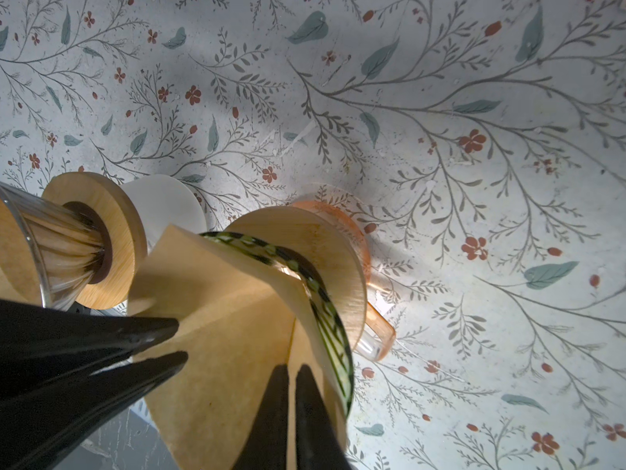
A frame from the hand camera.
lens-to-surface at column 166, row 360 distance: 9.6 cm
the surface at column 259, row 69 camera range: 22.6 cm
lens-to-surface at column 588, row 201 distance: 19.5 cm
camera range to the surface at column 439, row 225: 22.0 cm
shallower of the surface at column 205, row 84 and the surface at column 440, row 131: the surface at column 440, row 131
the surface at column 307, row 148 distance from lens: 23.0 cm
